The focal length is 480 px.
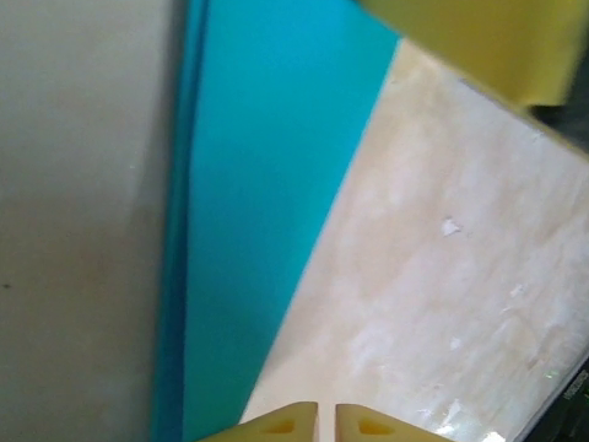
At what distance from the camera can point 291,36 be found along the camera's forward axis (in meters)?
0.076

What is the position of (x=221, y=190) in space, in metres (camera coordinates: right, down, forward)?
(-0.011, -0.005, 0.076)

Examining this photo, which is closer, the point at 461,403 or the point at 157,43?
the point at 157,43

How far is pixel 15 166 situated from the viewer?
0.057m

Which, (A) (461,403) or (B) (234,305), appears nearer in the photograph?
(B) (234,305)

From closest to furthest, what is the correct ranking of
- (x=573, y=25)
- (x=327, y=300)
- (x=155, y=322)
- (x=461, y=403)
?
1. (x=573, y=25)
2. (x=155, y=322)
3. (x=327, y=300)
4. (x=461, y=403)

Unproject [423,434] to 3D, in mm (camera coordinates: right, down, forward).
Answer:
(21, 34, 75)

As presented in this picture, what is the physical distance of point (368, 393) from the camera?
0.441 ft

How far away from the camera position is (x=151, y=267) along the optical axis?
7.3cm

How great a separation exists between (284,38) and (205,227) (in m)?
0.031

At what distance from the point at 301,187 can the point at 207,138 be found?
22 millimetres

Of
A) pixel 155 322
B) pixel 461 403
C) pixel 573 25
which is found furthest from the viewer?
pixel 461 403

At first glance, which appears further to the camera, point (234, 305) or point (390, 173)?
point (390, 173)

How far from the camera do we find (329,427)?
0.413ft

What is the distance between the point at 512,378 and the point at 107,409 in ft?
0.730

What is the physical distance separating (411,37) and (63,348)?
6.7cm

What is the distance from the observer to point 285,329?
0.327ft

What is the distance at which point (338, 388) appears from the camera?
122 millimetres

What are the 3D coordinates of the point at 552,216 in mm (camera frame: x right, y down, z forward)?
(107, -2, 195)

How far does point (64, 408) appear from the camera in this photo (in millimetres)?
71

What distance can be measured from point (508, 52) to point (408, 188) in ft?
0.178

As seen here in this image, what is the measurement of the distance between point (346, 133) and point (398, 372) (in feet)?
0.275

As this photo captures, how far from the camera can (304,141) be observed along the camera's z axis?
0.085 m
